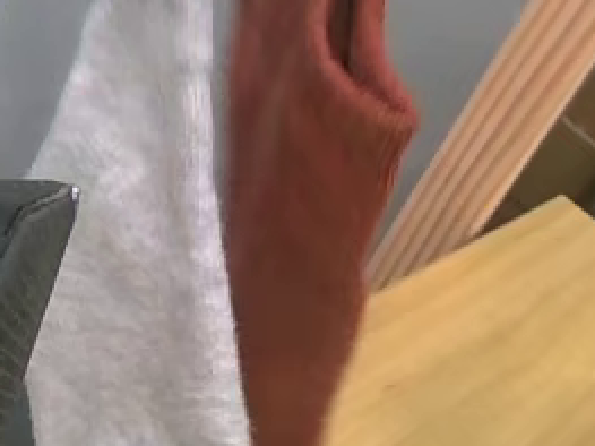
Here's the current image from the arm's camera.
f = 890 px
Depth comparison of the spot at pixel (492, 223) and the spot at pixel (528, 415): the farther is the spot at pixel (492, 223).
The spot at pixel (442, 207) sits 63 centimetres from the camera.
Measured from the camera, the farther of the spot at pixel (510, 241) and the spot at pixel (401, 354) is the spot at pixel (510, 241).
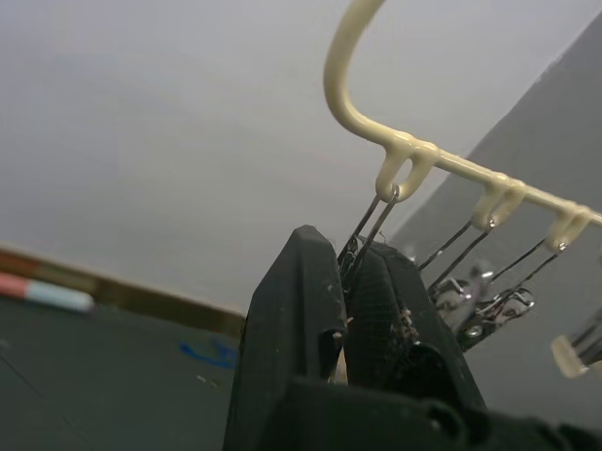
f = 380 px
Depth comparison of the spot at pixel (202, 50) and the spot at pixel (462, 371): the farther is the spot at pixel (202, 50).
The spot at pixel (406, 325) sits 6 centimetres from the camera.
Measured from the camera, the farther of the spot at pixel (210, 55) and the spot at pixel (491, 79) is the spot at pixel (491, 79).
